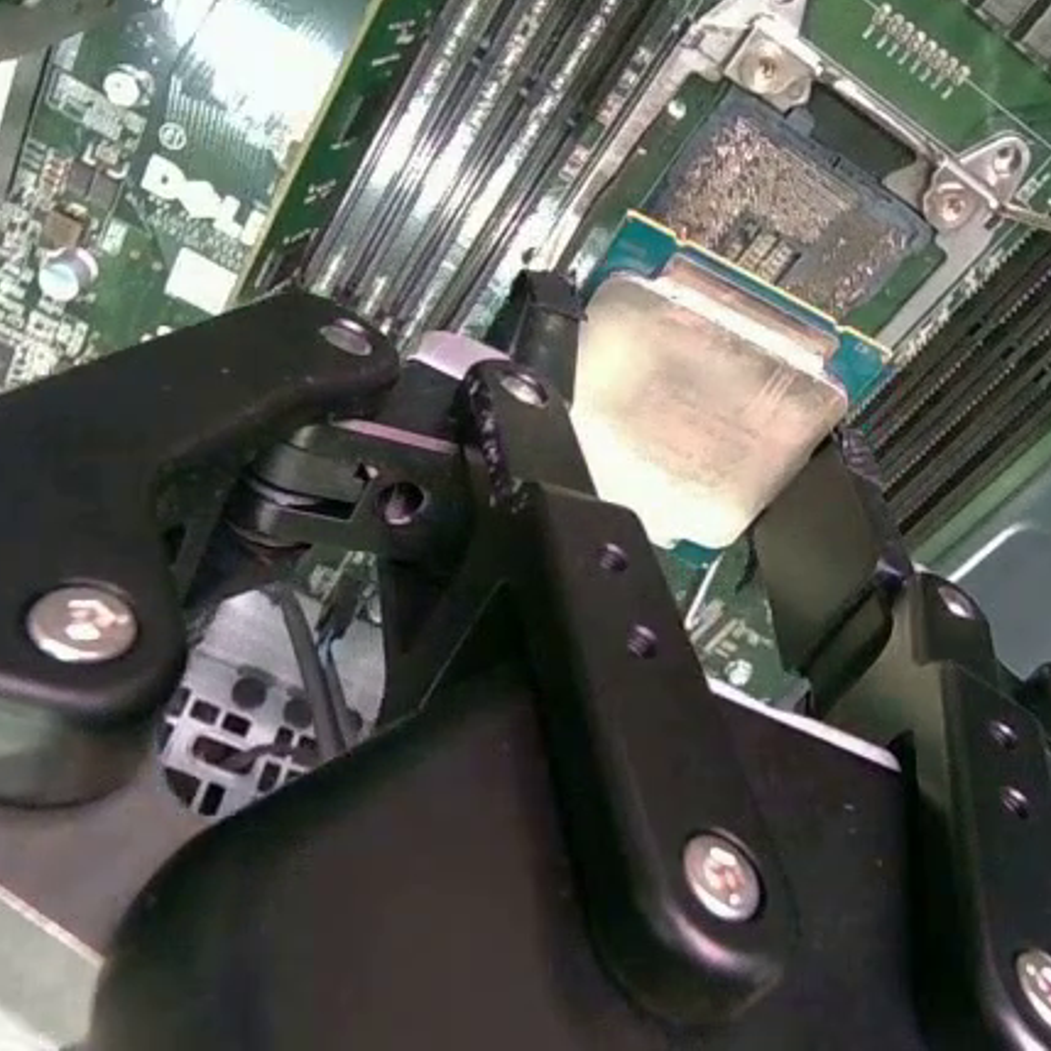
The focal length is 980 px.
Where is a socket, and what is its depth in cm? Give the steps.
Position in the image: (787, 194)
Endpoints: (684, 145), (890, 278)
Apparent size = √((890 - 684)² + (278 - 145)²) = 245 px
Physical size ≈ 5.1 cm
Distance from the camera = focal length × physical size / apparent size = 980 × 5.1 / 245 = 20.4 cm
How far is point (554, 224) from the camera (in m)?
0.198
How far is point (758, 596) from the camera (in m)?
0.260
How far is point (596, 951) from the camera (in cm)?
6.1
